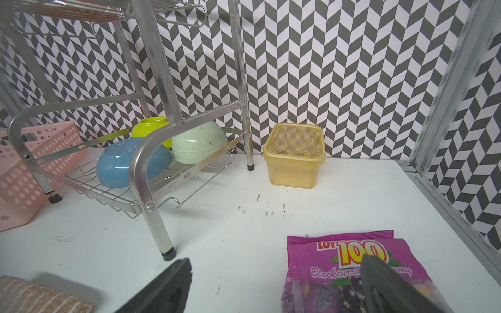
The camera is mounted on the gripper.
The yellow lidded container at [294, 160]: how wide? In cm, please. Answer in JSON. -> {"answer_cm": 10.8}
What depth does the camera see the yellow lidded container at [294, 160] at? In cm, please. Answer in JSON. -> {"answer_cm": 30.3}
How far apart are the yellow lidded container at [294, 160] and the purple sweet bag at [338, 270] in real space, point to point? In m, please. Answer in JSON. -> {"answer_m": 0.169}
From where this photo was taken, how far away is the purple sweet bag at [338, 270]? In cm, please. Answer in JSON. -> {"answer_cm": 16.7}
